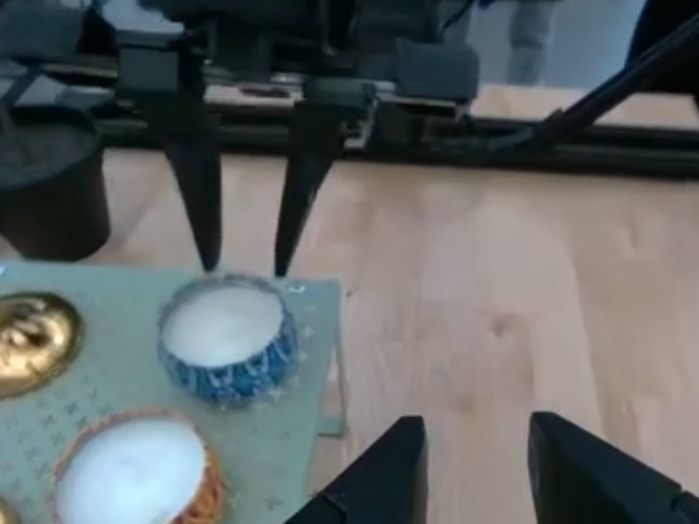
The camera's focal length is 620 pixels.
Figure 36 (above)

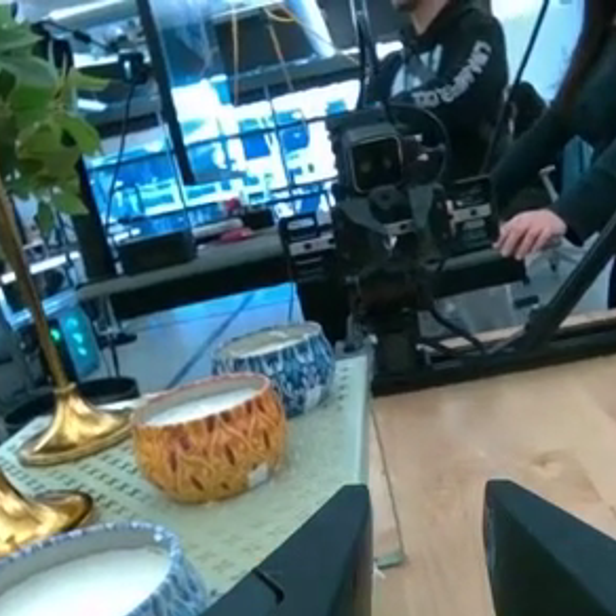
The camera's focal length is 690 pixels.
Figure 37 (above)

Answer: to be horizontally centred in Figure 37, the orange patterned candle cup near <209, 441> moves right.
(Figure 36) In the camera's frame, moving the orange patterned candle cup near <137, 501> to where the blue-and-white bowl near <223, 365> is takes 2 cm right, 5 cm up and 4 cm forward.
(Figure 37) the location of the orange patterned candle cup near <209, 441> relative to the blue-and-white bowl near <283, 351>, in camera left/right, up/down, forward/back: 2 cm left, 4 cm down and 7 cm back
